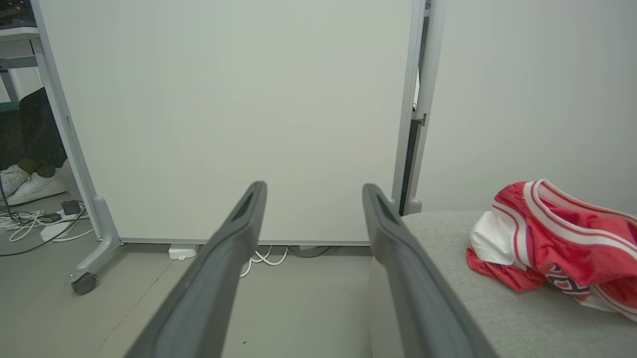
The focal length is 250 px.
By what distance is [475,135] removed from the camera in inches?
26.34

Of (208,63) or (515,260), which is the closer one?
(515,260)

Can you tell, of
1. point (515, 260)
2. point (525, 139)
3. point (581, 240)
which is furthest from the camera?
point (525, 139)

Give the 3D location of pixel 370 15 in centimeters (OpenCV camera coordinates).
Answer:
(12.9, -38.8, 57.4)

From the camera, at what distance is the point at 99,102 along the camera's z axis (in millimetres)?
673

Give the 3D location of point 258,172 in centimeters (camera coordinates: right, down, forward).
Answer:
(-17.5, -1.5, 74.0)

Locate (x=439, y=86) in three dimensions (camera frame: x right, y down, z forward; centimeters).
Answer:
(32.2, -23.7, 62.6)

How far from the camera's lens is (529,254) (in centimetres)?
26.5

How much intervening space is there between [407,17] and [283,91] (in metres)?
0.352

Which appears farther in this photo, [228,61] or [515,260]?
[228,61]

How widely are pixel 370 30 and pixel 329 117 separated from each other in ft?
0.758

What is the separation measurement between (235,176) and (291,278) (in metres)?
0.372

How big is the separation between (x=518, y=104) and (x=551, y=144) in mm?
169

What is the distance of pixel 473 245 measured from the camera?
1.083 ft

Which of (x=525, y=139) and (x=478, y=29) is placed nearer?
(x=478, y=29)

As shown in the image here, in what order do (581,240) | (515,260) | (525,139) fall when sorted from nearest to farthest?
(581,240) → (515,260) → (525,139)

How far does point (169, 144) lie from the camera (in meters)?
0.714

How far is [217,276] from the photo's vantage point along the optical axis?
6.4cm

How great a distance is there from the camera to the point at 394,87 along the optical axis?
63.6 centimetres

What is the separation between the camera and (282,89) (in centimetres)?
64.7

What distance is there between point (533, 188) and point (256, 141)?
0.616 meters

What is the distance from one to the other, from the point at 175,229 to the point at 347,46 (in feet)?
2.582

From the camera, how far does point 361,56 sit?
610 mm
